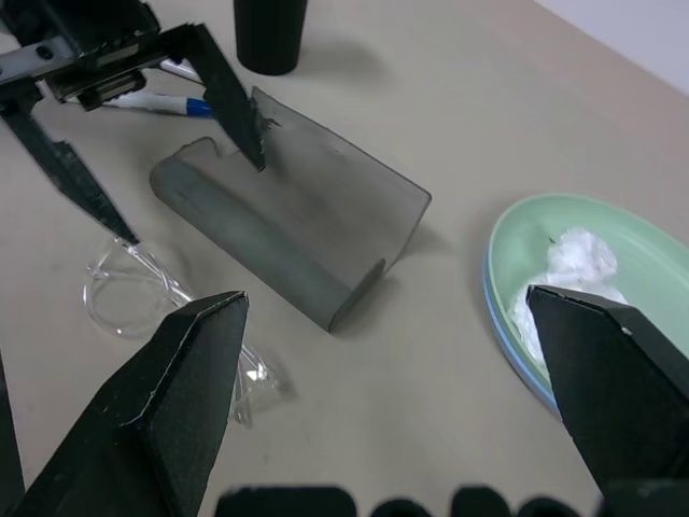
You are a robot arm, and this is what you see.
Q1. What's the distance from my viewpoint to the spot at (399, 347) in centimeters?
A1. Approx. 23.7 centimetres.

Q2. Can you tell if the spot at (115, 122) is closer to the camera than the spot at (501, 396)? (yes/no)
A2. No.

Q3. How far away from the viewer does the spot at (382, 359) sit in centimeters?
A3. Approx. 23.1 centimetres.

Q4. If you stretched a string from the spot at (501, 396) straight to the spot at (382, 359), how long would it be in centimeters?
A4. Approx. 6.8 centimetres.

